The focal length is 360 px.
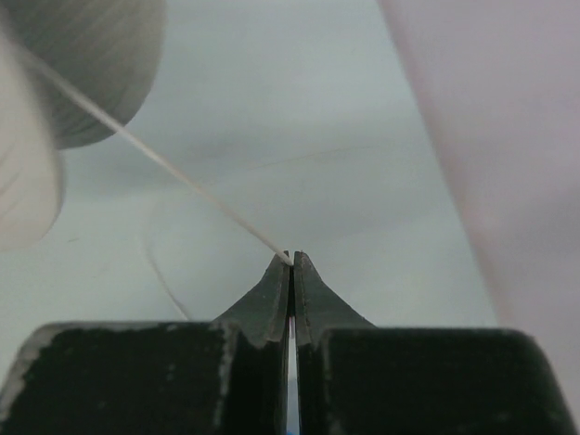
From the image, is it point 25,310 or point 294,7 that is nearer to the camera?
point 25,310

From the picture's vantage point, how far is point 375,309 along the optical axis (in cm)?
42.3

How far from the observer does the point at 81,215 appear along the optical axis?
1.143 ft

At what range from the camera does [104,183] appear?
1.191ft

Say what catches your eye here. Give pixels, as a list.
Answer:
- thin white strand (180, 176)

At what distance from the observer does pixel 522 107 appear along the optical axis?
1.318 feet

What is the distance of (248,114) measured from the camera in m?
0.44

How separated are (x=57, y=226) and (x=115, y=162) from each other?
0.08 metres

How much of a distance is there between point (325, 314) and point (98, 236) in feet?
1.07

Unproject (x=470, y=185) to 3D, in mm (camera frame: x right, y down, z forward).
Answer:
(244, -44, 485)

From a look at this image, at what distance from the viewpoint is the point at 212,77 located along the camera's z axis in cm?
43.4

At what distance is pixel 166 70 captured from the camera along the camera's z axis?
0.42 m

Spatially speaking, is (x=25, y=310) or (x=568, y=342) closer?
(x=25, y=310)

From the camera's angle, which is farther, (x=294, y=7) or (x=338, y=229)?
(x=294, y=7)

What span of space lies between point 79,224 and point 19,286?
0.07 metres

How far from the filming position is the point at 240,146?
1.387 feet

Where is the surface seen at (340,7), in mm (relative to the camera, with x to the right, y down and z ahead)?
(75, -311, 535)

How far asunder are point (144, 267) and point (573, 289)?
1.504ft
